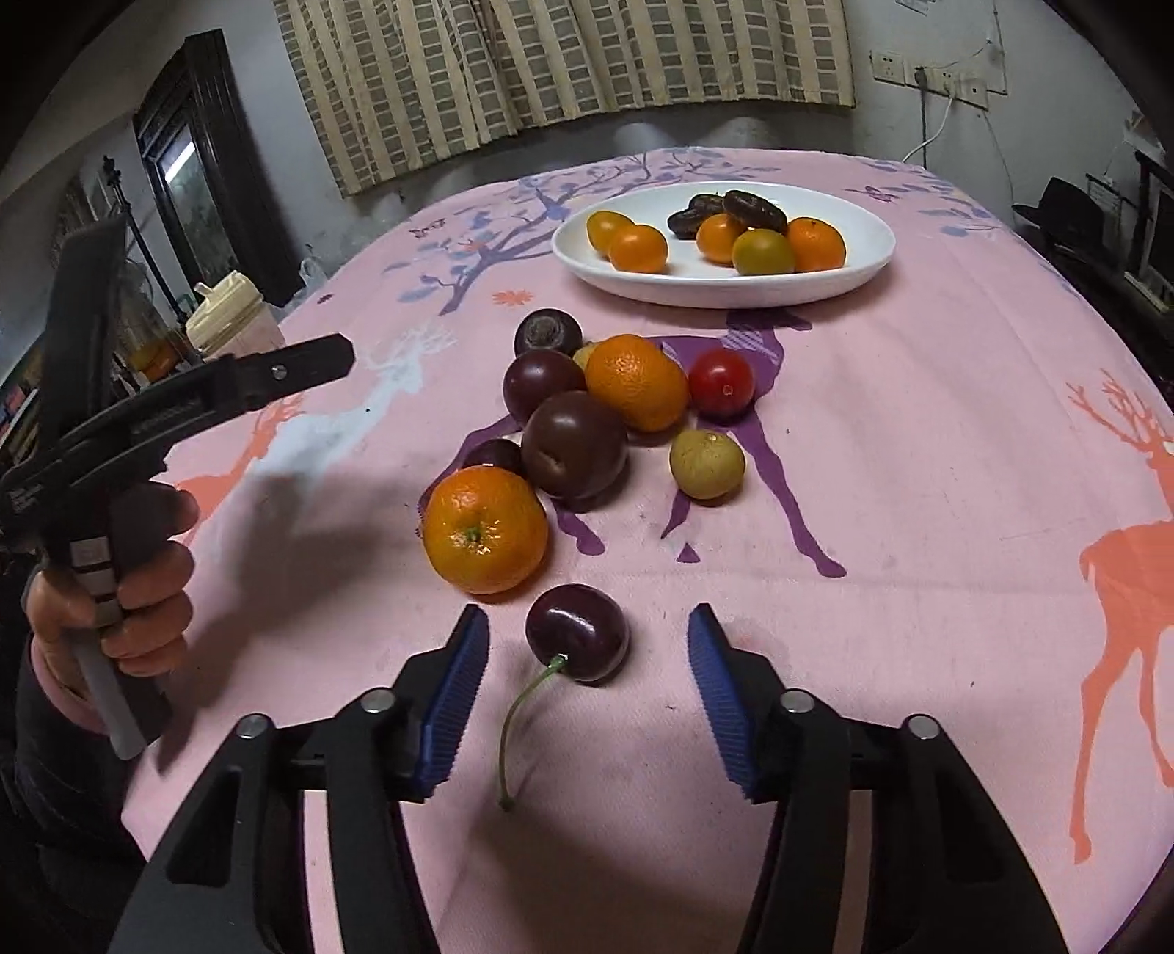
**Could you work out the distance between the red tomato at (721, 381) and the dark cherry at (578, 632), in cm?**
11.4 cm

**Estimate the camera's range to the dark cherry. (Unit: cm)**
11.8 cm

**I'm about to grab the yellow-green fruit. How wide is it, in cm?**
2.7 cm

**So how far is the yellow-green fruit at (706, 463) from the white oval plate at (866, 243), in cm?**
26.1 cm

